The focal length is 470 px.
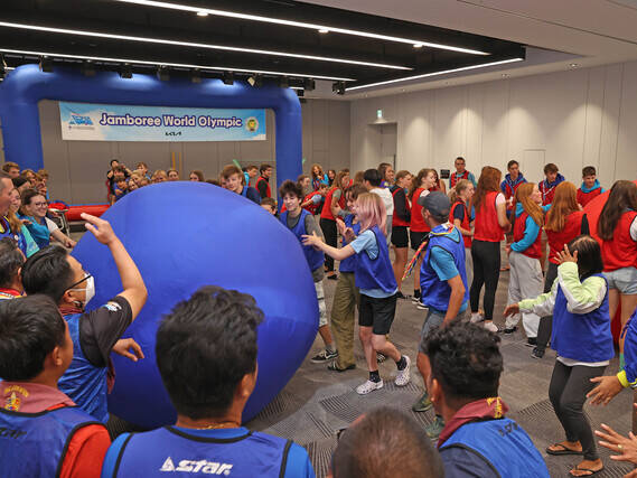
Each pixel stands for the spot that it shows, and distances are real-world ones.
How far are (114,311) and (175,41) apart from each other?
25.5 feet

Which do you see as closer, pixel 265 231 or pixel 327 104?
pixel 265 231

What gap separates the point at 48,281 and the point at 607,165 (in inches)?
468

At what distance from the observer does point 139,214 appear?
2.88 metres

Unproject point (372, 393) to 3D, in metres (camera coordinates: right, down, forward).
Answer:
(0.44, 1.27, 3.90)

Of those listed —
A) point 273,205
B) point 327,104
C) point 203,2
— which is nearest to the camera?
point 273,205

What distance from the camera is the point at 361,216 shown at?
3697 millimetres

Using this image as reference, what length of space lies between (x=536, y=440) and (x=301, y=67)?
36.2 ft

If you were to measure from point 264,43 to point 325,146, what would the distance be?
29.9 feet

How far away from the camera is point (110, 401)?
9.21 ft

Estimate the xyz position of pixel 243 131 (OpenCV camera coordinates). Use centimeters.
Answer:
(-207, -297, 1311)

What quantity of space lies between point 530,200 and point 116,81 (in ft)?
26.9

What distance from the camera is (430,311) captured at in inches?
135

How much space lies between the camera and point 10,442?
125 cm

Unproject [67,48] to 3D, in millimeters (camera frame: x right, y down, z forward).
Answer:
(-4885, -3709, 9283)

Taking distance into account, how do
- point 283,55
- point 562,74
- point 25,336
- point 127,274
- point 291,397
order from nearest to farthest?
1. point 25,336
2. point 127,274
3. point 291,397
4. point 283,55
5. point 562,74

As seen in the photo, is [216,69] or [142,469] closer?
[142,469]

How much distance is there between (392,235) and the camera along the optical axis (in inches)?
260

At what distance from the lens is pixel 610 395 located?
7.12ft

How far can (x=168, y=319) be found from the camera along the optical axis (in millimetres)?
1160

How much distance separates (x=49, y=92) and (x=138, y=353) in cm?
848

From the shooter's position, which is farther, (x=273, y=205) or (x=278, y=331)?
(x=273, y=205)

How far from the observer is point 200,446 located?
1049 millimetres
